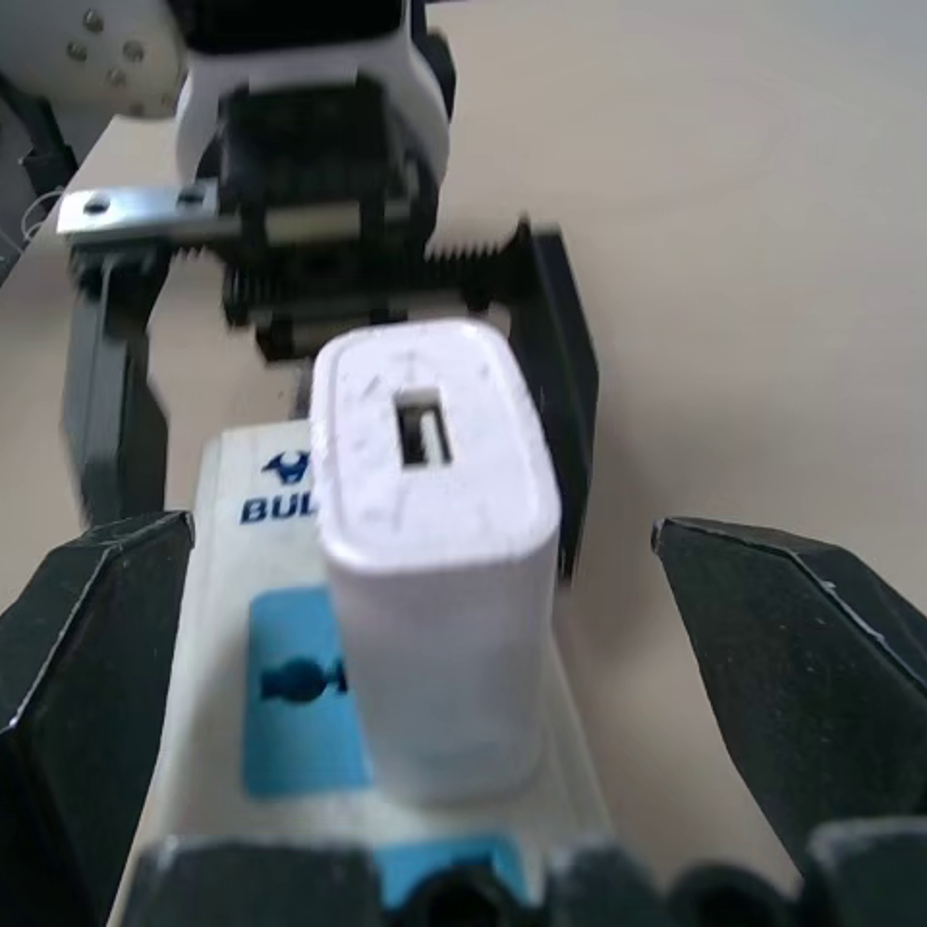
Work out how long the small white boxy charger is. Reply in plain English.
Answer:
Along its longest axis, the small white boxy charger measures 6 centimetres.
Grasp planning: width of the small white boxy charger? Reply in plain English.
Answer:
The small white boxy charger is roughly 2 centimetres across.
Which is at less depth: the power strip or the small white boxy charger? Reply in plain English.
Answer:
Looking at the power strip and the small white boxy charger, the camera sits closer to the small white boxy charger.
